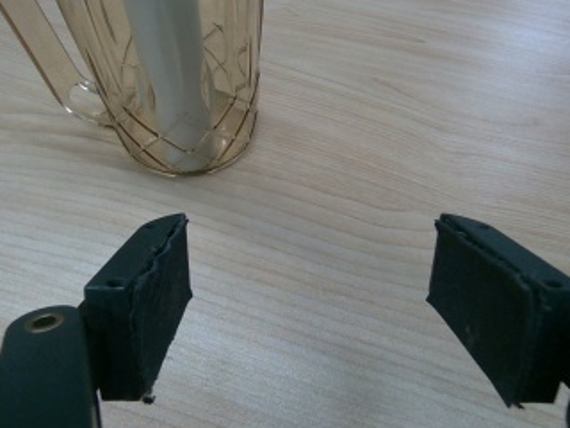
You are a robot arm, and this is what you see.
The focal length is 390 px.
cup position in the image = (175, 81)
